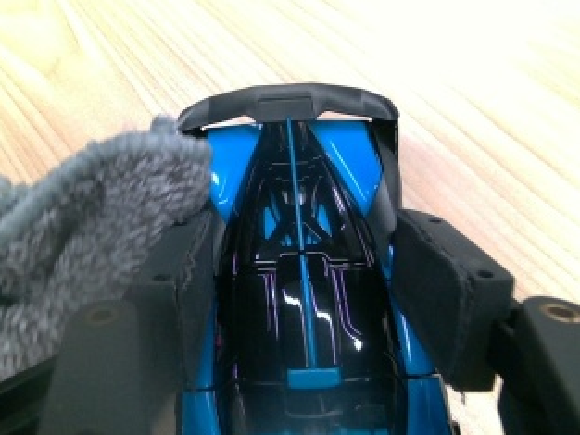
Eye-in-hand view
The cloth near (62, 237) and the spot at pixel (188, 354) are 5 cm apart.
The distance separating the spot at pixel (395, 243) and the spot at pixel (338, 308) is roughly 2 cm.
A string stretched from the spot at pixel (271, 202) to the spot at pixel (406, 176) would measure 7 cm.
